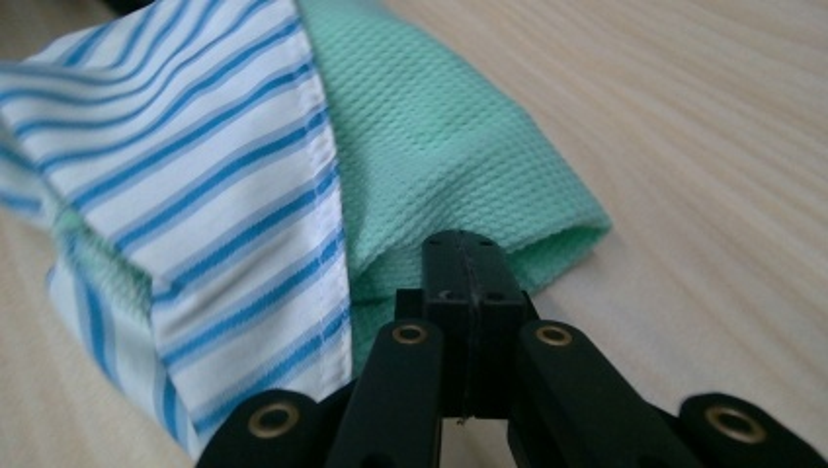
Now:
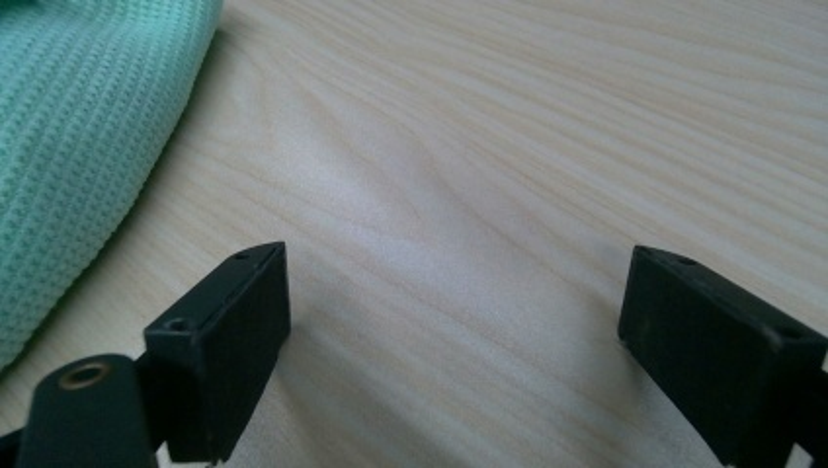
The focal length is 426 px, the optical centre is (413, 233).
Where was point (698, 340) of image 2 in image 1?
on the gripper
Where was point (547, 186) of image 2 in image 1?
[725, 233]
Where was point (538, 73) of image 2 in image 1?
[733, 102]
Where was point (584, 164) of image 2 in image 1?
[772, 216]
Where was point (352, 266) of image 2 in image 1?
hidden
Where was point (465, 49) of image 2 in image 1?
[654, 63]
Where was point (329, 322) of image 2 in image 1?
hidden
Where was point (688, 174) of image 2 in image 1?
out of view
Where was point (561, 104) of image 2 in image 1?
[755, 143]
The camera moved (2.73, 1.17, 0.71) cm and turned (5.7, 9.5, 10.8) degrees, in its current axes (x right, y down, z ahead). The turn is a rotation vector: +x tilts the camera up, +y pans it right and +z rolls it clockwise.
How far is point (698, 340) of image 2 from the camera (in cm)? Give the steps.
Same point in image 1: it moves with the camera, so can't triangulate
Estimated depth ~ 6.8 cm
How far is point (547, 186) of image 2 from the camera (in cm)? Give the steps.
Same point in image 1: (725, 233)
Lens distortion: small
With the camera's turn undone = (725, 233) rotated by (-5.7, -9.5, -10.8) degrees = (626, 227)
Parallax in x = 626 - 547 = 79 px
Pixels from centre = 626 - 413 = 213 px
Depth = (focal length * move right - pixels from centre * move ahead) / parallax = (426 * 2.73 - 213 * 0.71) / 79 = (1162.98 - 151.23) / 79 = 1011.75 / 79 = 12.8 cm
